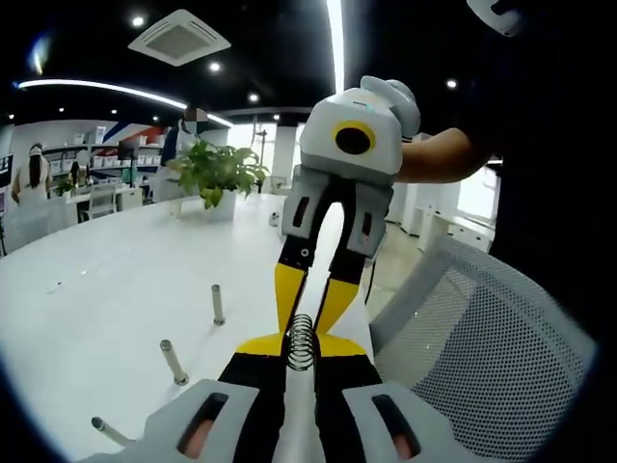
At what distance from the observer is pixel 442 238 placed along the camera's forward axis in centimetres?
22.8

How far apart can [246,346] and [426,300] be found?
0.234 metres

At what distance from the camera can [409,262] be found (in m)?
2.930

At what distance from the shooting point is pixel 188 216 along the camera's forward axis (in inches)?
31.17

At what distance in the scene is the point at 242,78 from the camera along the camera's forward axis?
295.2 cm

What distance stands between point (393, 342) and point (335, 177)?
0.778ft

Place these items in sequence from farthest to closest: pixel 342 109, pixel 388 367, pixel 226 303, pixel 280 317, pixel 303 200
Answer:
pixel 226 303
pixel 388 367
pixel 303 200
pixel 280 317
pixel 342 109

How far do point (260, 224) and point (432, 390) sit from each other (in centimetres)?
73.7

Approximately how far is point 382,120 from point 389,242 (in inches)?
162.99

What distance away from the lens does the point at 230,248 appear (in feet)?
1.657

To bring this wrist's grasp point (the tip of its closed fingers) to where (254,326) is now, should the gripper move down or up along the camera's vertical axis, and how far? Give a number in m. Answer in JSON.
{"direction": "down", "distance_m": 0.057}

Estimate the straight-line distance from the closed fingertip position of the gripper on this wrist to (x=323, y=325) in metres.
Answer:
0.013

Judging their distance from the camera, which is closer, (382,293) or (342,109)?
(342,109)

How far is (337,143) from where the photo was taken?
121mm

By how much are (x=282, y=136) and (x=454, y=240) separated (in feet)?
18.139

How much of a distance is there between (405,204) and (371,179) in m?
5.459

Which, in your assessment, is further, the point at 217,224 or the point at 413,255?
the point at 413,255

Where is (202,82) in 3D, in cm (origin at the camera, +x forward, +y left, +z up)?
(286.1, 208.1, 320.3)

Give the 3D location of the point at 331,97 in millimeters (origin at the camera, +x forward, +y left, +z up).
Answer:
(105, -17, 89)

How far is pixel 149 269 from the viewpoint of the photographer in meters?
0.330

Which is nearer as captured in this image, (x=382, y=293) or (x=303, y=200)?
(x=303, y=200)

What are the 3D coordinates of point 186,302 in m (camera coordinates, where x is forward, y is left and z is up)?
(0.267, 0.182, -0.097)

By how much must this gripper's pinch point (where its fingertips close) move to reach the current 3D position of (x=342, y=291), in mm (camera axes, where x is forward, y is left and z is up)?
(14, -21, 24)

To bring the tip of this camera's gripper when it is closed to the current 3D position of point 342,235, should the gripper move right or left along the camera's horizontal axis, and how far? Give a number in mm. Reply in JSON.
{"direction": "right", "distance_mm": 24}

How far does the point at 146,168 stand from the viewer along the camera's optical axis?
366.9 cm

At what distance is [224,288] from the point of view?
0.323 meters

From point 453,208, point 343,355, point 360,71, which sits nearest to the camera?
point 343,355
